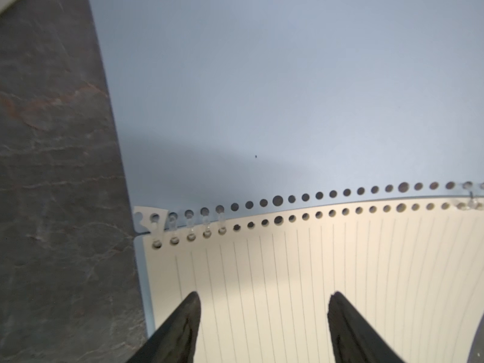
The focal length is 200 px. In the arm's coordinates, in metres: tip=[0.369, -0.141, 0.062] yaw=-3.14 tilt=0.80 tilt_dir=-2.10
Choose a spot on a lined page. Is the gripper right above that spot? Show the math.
Lined page: pixel (292, 267)
Going straight down, the gripper lands at: (233, 276)
Gap right in the image: about 0.039 m
Gap up in the image: about 0.005 m
Image right, in the arm's axes = (cos(yaw), sin(yaw)) = (cos(-3.14), sin(-3.14)) = (-1.000, -0.002)
Image up, in the arm's axes = (-sin(yaw), cos(yaw)) = (0.002, -1.000)
Move = gap right * image right + gap up * image up = 0.039 * (-1.000, -0.002) + 0.005 * (0.002, -1.000) = (-0.039, -0.005) m
Target = tip + move = (0.369, -0.141) + (-0.039, -0.005) = (0.330, -0.146) m
Length of the move = sqrt((-0.039)^2 + (-0.005)^2) = 0.039 m
Lined up (within 0.02 m)? 0.039 >= 0.02, so no
